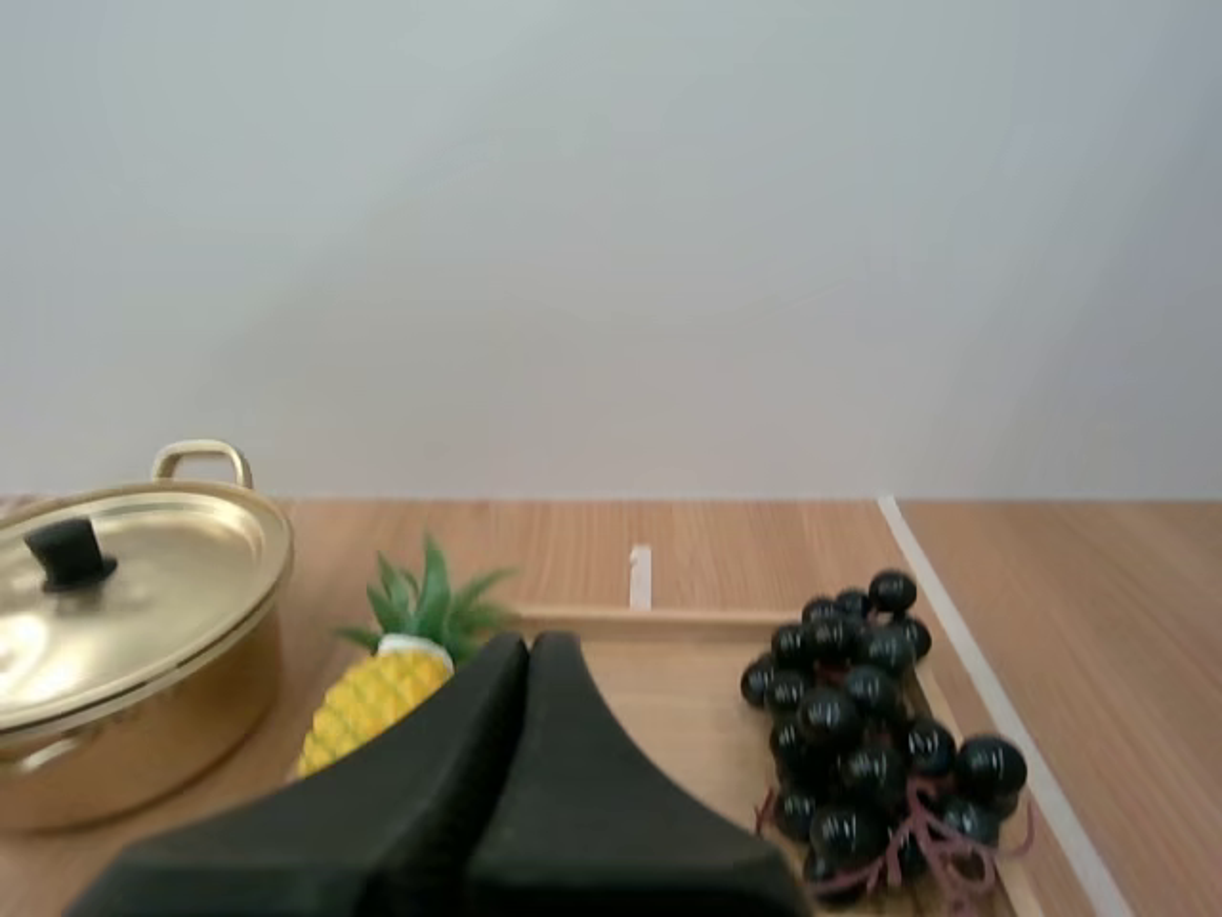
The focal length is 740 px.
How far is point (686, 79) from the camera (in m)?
0.385
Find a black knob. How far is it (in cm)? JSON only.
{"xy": [65, 549], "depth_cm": 29.4}
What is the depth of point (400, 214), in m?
0.425
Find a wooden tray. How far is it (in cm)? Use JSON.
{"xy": [669, 667], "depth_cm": 34.6}
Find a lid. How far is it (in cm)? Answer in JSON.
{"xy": [125, 581], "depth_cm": 30.5}
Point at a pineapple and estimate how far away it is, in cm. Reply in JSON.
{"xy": [430, 625], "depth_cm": 30.5}
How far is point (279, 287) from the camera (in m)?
0.449
